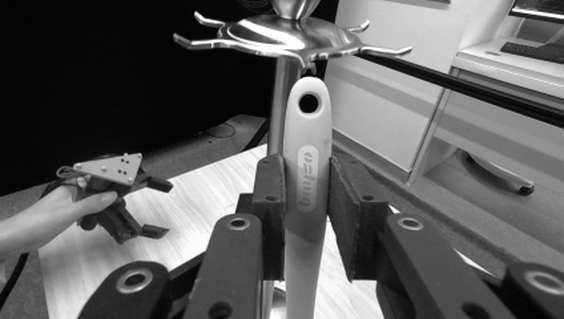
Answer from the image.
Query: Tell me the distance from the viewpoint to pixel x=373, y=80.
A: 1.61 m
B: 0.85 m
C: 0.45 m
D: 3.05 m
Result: A: 1.61 m
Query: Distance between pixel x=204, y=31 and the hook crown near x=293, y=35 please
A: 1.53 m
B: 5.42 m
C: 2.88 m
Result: A: 1.53 m
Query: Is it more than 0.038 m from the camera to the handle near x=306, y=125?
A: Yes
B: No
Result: A: Yes
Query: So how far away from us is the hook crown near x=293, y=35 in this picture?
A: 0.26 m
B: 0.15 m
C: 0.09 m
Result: B: 0.15 m
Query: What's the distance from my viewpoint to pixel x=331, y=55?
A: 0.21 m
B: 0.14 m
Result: B: 0.14 m
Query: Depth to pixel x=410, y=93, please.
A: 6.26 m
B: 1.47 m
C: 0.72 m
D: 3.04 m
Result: B: 1.47 m
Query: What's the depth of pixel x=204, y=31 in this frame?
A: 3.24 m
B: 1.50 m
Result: B: 1.50 m
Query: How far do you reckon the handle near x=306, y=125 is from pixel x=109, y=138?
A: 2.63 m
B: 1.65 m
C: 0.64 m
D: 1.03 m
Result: B: 1.65 m
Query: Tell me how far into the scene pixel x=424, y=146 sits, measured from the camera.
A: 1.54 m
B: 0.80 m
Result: A: 1.54 m
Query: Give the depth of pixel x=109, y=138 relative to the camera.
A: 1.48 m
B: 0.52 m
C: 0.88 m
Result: A: 1.48 m
